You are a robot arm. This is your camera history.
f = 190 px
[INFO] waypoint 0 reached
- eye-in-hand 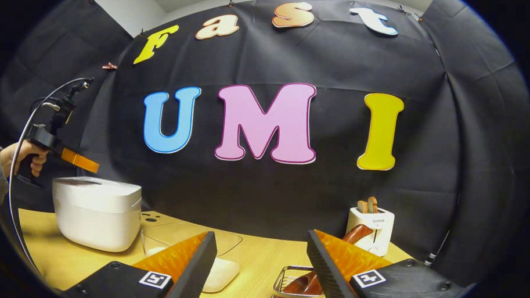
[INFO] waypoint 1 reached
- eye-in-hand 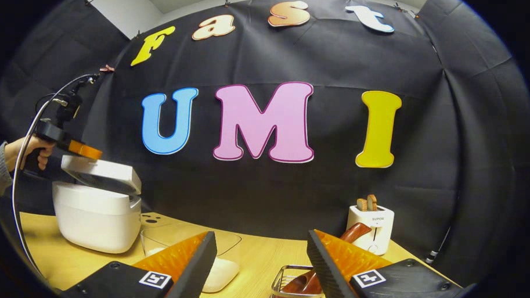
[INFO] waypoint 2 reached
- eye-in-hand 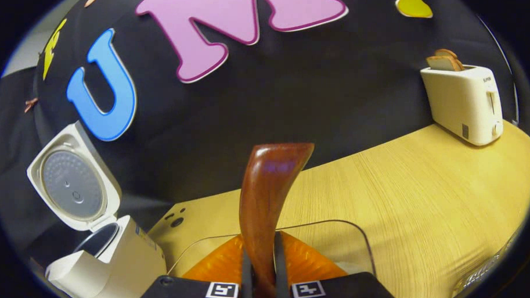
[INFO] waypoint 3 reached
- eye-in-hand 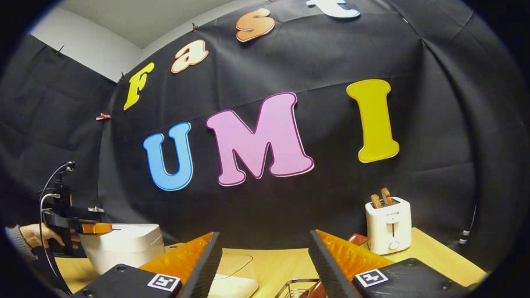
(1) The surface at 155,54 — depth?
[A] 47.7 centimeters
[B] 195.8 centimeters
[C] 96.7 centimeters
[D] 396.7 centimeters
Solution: [C] 96.7 centimeters
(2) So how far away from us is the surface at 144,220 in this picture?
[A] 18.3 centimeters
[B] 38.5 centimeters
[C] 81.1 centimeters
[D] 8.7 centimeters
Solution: [C] 81.1 centimeters
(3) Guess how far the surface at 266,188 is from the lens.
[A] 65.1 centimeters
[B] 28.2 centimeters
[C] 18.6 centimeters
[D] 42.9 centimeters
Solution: [A] 65.1 centimeters
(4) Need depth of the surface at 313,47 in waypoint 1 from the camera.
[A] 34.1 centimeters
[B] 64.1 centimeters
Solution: [B] 64.1 centimeters
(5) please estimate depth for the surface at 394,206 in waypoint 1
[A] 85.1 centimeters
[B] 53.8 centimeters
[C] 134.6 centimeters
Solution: [B] 53.8 centimeters
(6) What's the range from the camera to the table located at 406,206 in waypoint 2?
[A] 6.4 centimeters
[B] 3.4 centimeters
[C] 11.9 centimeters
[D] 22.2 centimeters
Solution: [D] 22.2 centimeters
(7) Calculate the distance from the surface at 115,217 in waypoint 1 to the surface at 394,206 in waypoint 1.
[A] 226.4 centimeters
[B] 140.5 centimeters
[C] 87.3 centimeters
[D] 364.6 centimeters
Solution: [C] 87.3 centimeters
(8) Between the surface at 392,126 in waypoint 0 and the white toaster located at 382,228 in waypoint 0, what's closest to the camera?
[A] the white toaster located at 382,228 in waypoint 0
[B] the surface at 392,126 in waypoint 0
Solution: [A] the white toaster located at 382,228 in waypoint 0
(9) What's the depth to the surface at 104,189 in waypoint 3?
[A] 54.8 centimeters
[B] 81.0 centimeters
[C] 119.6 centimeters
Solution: [B] 81.0 centimeters
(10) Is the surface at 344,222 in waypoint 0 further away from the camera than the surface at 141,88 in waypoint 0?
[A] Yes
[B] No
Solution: [B] No
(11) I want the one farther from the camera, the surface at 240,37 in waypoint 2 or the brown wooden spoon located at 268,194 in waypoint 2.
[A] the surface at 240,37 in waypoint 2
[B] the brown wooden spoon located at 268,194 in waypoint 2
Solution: [A] the surface at 240,37 in waypoint 2
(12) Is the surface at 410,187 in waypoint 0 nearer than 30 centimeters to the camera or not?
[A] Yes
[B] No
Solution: [B] No
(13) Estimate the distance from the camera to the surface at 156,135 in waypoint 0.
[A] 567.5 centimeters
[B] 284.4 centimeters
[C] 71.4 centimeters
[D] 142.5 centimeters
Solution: [C] 71.4 centimeters
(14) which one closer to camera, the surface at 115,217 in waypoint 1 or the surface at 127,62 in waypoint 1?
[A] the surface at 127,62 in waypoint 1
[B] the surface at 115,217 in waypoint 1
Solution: [B] the surface at 115,217 in waypoint 1
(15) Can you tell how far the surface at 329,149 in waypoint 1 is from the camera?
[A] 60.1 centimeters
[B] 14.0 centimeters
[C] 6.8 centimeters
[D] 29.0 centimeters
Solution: [A] 60.1 centimeters
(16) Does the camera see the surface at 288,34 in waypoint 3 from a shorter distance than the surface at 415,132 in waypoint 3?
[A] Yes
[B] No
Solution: [B] No
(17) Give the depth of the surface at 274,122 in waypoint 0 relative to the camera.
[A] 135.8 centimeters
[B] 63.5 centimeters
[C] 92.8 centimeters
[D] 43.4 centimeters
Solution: [B] 63.5 centimeters
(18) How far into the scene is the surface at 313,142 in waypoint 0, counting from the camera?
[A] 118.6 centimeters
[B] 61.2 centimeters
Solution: [B] 61.2 centimeters
